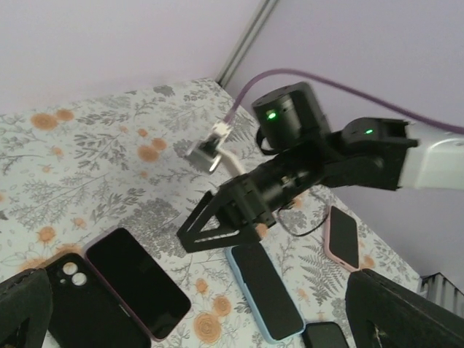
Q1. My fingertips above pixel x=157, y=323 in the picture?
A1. Yes.

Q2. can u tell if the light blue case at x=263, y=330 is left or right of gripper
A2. For alignment with the light blue case, the direction of travel is right.

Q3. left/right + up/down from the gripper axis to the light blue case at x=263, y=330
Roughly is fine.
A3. To line the gripper up with the light blue case at x=263, y=330 in its own frame, it should move 94 mm to the right and 317 mm down.

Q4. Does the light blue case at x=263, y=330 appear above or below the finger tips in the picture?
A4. In the picture, the light blue case at x=263, y=330 is below the finger tips.

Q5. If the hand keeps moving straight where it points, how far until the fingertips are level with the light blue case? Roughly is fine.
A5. Only counting the approach direction, the light blue case is forward of the fingertip plane by 236 mm.

